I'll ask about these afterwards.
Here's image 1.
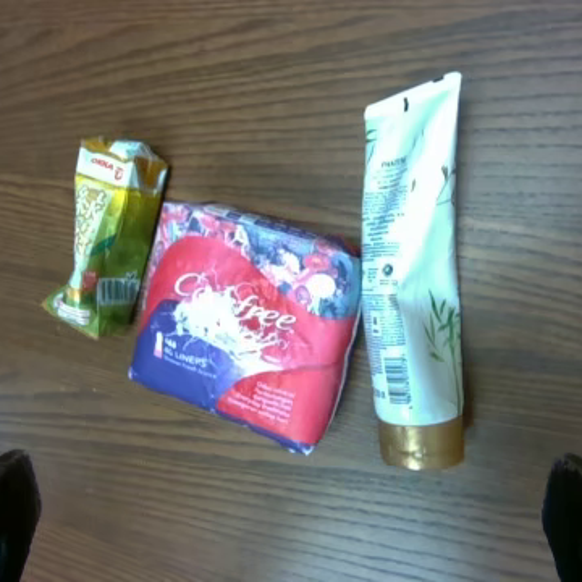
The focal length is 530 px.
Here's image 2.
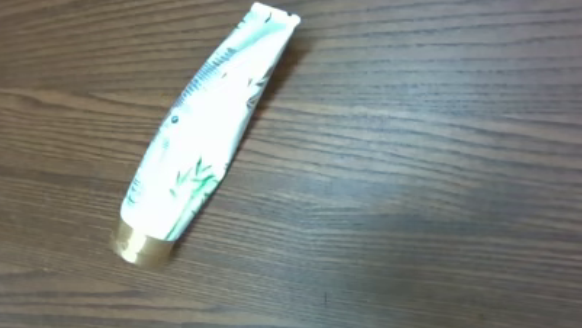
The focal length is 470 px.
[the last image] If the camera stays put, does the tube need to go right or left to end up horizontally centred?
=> Right.
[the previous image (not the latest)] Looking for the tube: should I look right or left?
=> Right.
